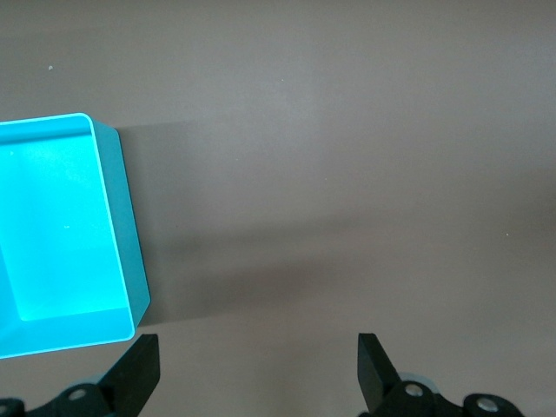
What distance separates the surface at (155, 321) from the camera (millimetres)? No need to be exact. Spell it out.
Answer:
Five hundred eighty millimetres
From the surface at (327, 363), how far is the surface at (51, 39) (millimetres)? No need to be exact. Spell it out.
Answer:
Six hundred eighty-nine millimetres
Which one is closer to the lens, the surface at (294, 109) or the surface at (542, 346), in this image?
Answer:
The surface at (294, 109)
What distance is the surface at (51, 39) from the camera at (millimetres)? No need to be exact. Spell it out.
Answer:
Four hundred eighty-eight millimetres
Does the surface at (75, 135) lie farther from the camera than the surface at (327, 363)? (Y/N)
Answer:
N
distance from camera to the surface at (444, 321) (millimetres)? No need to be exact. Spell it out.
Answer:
Six hundred thirteen millimetres
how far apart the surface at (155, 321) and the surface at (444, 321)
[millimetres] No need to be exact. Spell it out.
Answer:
Five hundred nineteen millimetres
